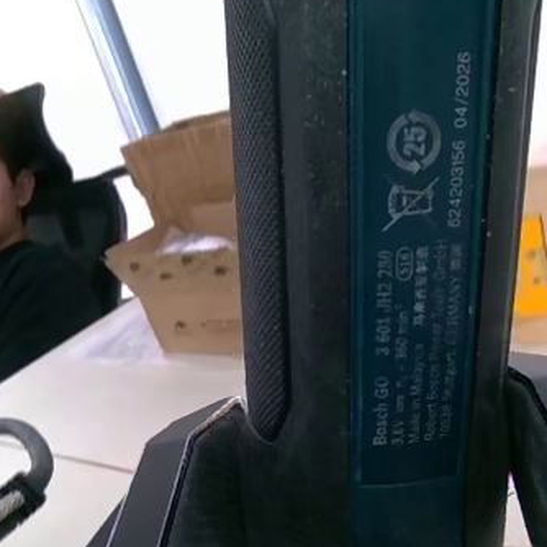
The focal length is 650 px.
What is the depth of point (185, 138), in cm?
63.4
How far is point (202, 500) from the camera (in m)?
0.08
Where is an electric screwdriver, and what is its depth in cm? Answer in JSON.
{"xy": [382, 90], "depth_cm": 6.3}
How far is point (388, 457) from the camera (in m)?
0.08
